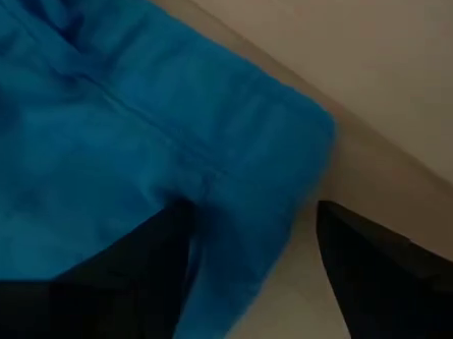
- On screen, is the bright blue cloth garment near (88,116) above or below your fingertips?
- above
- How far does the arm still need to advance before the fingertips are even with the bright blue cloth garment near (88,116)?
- 20 millimetres
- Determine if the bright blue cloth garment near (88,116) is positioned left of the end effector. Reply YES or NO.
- YES
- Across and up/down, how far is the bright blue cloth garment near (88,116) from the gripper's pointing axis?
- 62 millimetres to the left, 29 millimetres up
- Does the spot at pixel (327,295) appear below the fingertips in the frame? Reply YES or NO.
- YES
